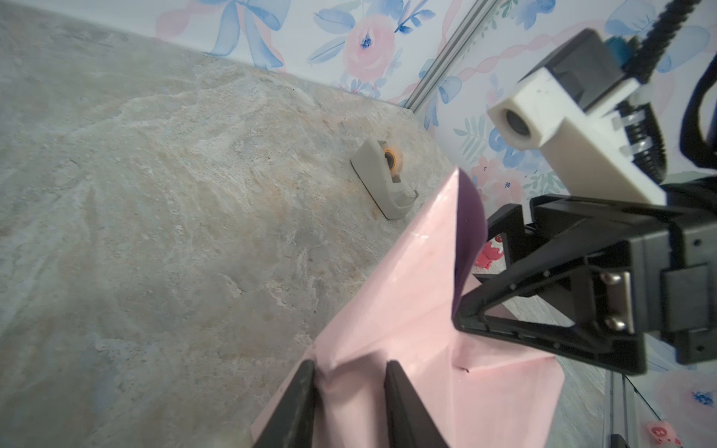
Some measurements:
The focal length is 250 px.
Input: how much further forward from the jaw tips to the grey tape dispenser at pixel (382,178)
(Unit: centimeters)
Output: That'd be 29.4 cm.
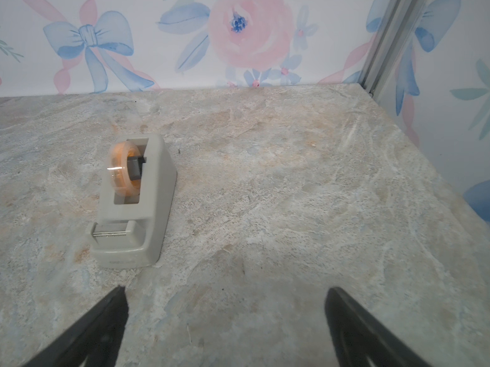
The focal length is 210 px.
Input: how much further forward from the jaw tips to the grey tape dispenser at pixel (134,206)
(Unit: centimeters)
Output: That'd be 9.5 cm.
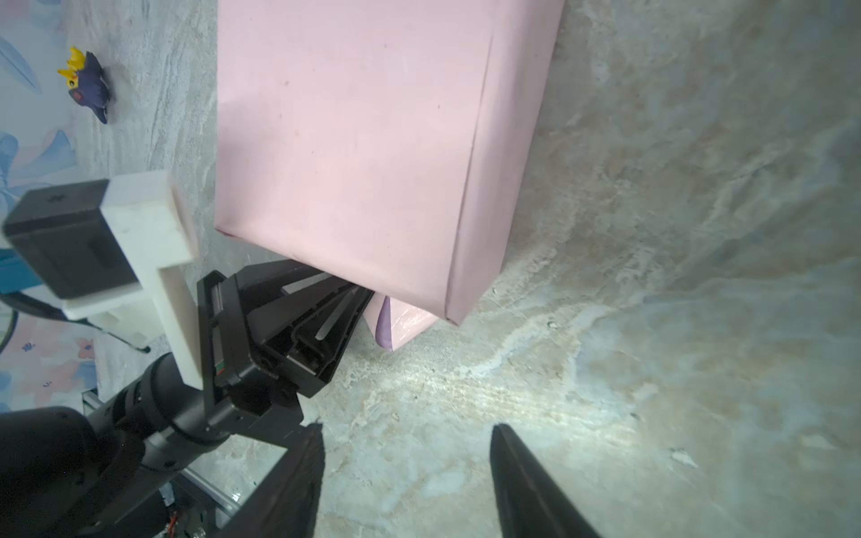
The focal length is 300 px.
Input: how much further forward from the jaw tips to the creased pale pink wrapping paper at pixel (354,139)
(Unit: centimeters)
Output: That'd be 7.1 cm.
